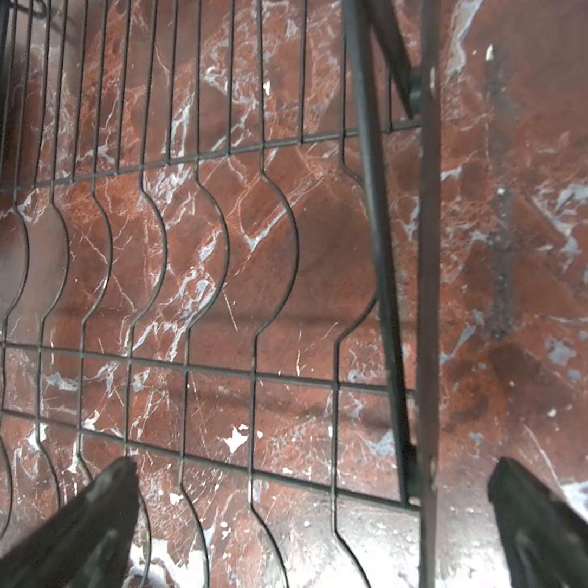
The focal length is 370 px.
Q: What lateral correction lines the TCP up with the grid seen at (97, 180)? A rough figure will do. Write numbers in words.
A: left thirteen centimetres
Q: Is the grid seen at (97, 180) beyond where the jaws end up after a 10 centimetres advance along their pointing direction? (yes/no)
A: yes
